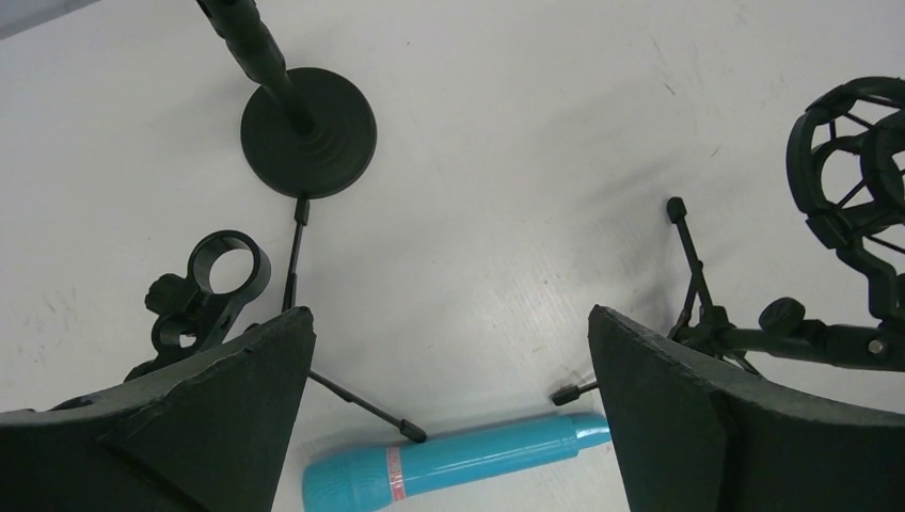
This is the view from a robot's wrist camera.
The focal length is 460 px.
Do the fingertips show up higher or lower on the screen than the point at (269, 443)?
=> higher
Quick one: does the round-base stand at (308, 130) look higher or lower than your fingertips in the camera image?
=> higher
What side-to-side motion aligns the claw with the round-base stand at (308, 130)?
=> 4.6in left
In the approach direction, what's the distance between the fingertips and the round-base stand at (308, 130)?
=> 9.2in
